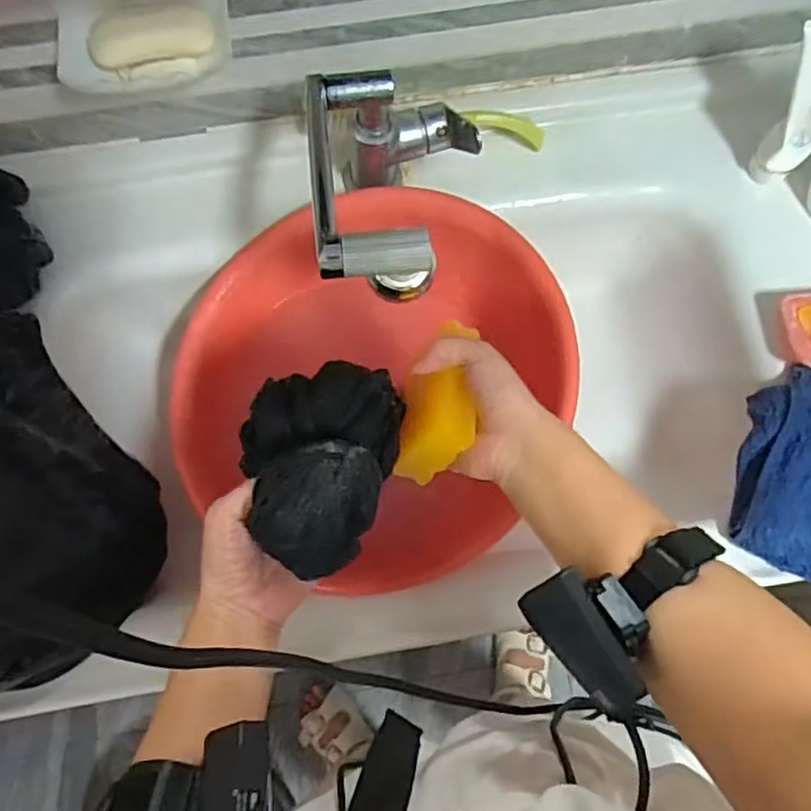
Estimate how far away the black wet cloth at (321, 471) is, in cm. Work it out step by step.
Edge pixels: (326, 362), (326, 577)
Physical size ≈ 13.9 cm
Size in pixels = 577 − 362 = 215 px
Focal length ≈ 680 px
Depth = focal length × physical size ÷ size in pixels = 680 × 13.9 ÷ 215 = 44.0 cm
